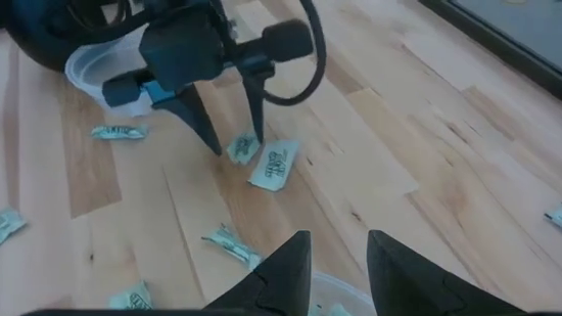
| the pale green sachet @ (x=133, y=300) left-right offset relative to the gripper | left: 0.145 m |
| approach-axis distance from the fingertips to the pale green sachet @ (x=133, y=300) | 0.111 m |
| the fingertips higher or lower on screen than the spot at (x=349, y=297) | higher |
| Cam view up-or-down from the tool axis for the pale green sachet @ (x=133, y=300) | down |
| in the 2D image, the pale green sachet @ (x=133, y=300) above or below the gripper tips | below |
